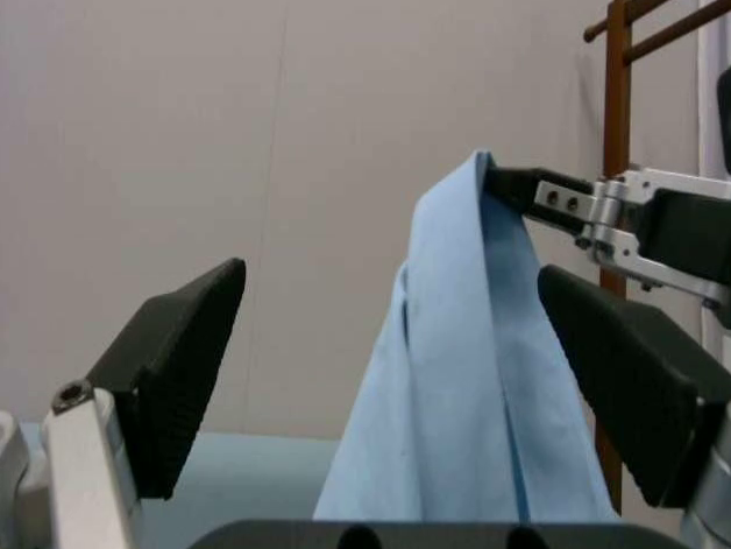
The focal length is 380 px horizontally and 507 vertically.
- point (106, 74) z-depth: 0.623 m
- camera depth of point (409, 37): 0.801 m
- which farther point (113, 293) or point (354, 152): point (354, 152)
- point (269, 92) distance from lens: 0.706 m
